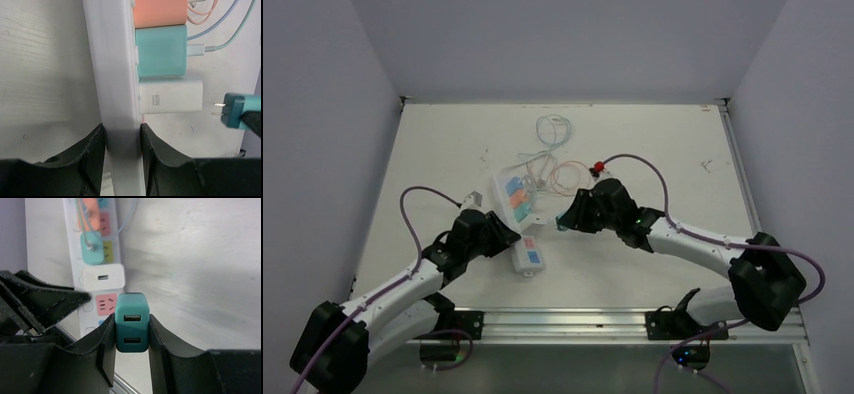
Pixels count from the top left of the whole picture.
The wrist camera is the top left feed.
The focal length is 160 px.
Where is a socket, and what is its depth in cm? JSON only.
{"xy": [116, 74], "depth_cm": 11.2}
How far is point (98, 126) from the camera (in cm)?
12.9
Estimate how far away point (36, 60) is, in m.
0.133
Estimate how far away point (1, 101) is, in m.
0.124
